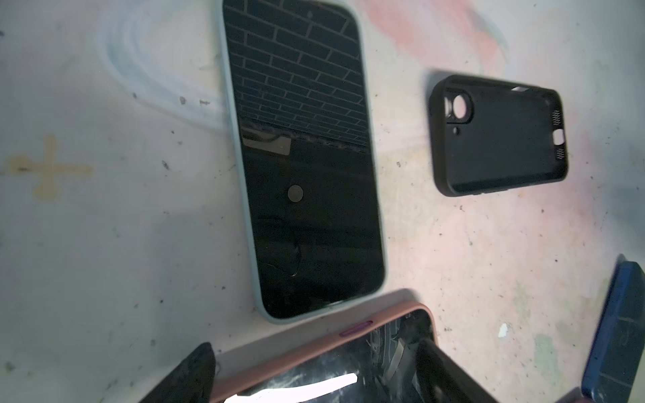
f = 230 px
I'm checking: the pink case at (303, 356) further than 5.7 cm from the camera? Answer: yes
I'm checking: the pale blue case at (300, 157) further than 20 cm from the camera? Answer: no
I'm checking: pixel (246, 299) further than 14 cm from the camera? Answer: no
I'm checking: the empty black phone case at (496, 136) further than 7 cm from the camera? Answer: yes
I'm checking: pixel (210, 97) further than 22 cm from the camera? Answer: no
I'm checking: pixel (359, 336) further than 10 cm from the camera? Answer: yes
